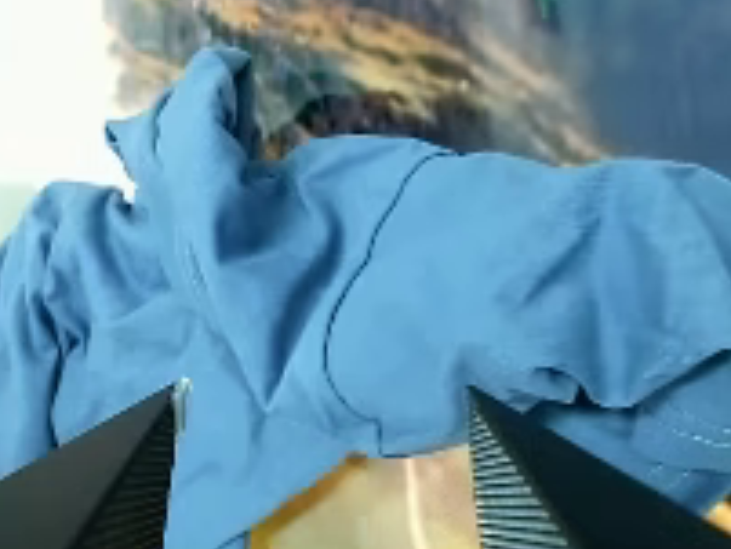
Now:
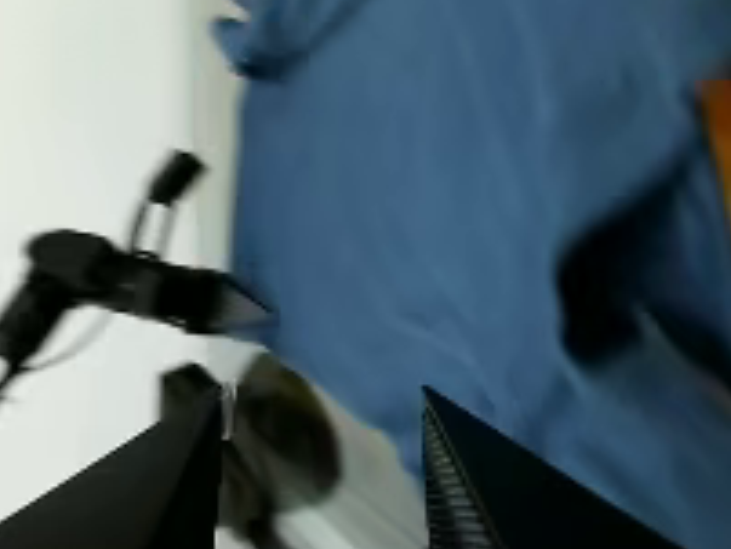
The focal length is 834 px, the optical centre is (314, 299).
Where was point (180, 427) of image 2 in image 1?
on the gripper
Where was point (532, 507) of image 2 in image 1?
on the gripper
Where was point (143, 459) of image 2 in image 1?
on the gripper
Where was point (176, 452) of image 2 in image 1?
on the gripper
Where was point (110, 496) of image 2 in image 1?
on the gripper
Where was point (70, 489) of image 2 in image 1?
on the gripper
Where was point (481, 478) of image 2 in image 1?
on the gripper
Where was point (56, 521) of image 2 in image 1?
on the gripper
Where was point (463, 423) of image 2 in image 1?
on the gripper
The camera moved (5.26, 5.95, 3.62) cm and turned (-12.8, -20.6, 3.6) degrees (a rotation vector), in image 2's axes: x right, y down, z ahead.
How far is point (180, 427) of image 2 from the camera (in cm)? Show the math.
Same point in image 1: it moves with the camera, so can't triangulate
Estimated depth ≈ 14.0 cm
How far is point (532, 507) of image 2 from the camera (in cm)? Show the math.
Same point in image 1: it moves with the camera, so can't triangulate
Estimated depth ≈ 11.4 cm
